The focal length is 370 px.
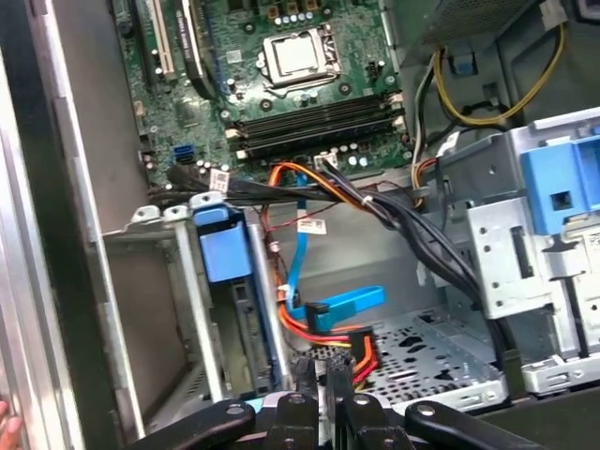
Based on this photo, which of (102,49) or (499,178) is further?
(102,49)

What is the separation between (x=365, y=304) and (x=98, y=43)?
11.77 inches

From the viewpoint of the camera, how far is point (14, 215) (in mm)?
354

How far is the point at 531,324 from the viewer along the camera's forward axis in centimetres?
21.9

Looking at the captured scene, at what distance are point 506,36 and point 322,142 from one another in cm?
20.1

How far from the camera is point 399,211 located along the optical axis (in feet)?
0.90

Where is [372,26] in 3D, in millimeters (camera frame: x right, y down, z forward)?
(69, -191, 346)

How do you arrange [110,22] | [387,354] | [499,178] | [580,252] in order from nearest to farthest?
1. [580,252]
2. [499,178]
3. [387,354]
4. [110,22]

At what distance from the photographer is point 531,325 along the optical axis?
0.22 metres

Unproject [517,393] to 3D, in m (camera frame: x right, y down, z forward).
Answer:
(0.113, 0.084, 0.190)

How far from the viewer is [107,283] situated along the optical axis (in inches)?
7.41

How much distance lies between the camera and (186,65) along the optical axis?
0.28 meters

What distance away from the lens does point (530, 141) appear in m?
0.20

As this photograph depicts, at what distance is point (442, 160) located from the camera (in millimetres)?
275

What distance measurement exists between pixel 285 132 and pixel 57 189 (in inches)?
7.92

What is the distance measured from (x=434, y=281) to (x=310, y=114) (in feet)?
0.59

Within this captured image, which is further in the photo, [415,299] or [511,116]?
[415,299]

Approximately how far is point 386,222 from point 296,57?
6.90 inches

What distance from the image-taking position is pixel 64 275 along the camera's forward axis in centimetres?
18.1

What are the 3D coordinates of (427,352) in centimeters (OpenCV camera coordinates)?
(9.7, 9.2, 27.8)

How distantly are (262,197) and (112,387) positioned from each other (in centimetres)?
15.6

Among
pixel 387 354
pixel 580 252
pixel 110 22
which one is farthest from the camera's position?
pixel 110 22
